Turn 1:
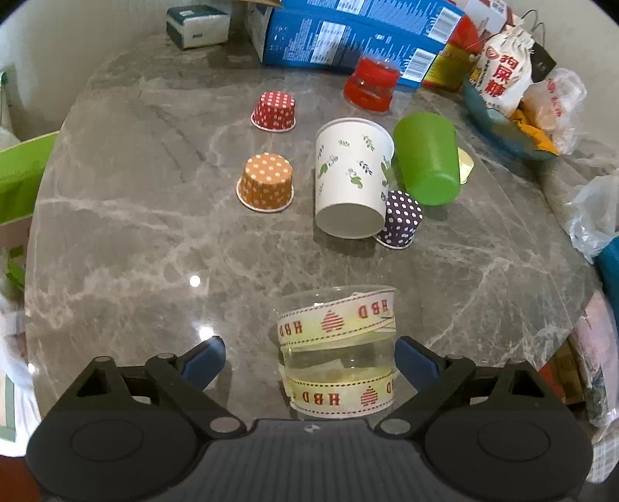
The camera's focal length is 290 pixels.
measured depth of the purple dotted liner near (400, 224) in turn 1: 22.3 cm.
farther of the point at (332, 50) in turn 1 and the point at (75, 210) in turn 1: The point at (332, 50) in turn 1.
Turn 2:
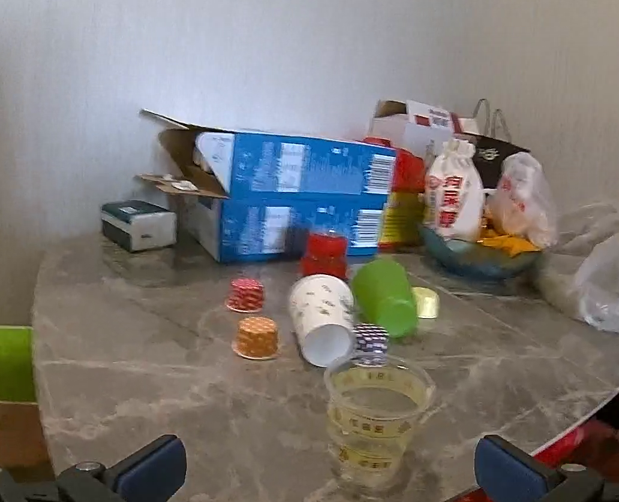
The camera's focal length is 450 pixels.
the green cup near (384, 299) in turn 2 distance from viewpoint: 49.4 cm.
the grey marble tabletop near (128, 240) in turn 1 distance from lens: 19.0 cm.
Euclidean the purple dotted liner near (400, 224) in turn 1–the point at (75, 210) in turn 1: 28.1 cm.
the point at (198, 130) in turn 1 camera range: 25.8 cm.
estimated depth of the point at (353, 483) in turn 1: 4.1 cm.
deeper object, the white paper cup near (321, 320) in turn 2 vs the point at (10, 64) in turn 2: The point at (10, 64) in turn 2.
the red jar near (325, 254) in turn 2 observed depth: 64.4 cm.
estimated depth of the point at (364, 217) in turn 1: 20.2 cm.
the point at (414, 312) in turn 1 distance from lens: 22.2 cm.
